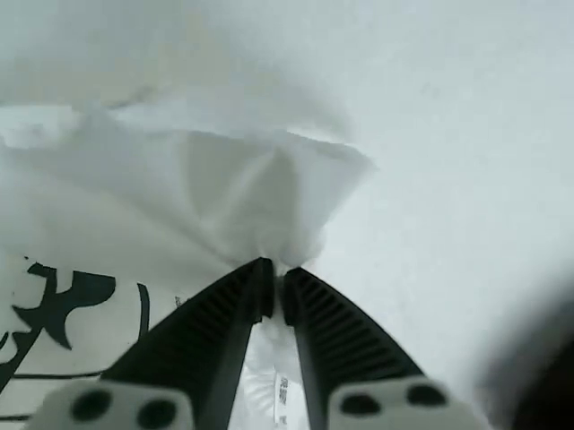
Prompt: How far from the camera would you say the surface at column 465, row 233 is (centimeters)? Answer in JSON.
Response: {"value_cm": 21.2}

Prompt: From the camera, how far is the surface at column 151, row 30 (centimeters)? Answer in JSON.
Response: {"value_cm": 18.7}

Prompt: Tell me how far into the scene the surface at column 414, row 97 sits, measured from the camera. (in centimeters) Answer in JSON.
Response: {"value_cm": 20.2}

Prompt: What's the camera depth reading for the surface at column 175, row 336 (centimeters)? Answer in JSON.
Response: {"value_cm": 8.8}

